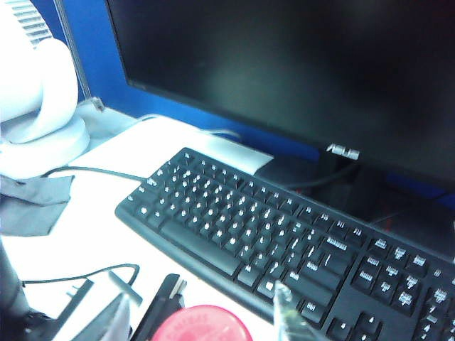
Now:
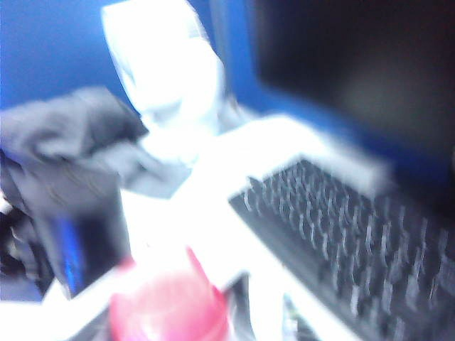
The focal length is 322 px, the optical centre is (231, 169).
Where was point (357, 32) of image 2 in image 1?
[237, 35]
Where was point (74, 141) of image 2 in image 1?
out of view
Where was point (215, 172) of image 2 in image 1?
[99, 185]
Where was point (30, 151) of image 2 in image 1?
out of view
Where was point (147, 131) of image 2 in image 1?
out of view
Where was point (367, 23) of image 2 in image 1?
[246, 28]
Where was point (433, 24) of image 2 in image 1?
[306, 31]
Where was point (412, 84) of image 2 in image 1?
[292, 84]
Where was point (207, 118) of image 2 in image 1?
[71, 123]
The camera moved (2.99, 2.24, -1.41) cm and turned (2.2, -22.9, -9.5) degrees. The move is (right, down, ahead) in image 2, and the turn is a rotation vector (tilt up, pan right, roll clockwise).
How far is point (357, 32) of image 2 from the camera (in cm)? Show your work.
Same point in image 1: (237, 35)
Lens distortion: small
Without the rotation = (237, 35) rotated by (-2.2, 22.9, 9.5) degrees = (397, 50)
Disparity in x = 397 − 357 = 40 px
Pixels from centre = 397 − 231 = 166 px
Depth = (focal length × move right − pixels from centre × move ahead) ÷ disparity = (322 × 2.99 − 166 × (-1.41)) ÷ 40 = (962.78 − (-234.06)) ÷ 40 = 1196.84 ÷ 40 = 29.9 cm
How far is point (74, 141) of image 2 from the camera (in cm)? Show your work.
Same point in image 1: out of view, so can't triangulate
Estimated depth ≈ 54.9 cm
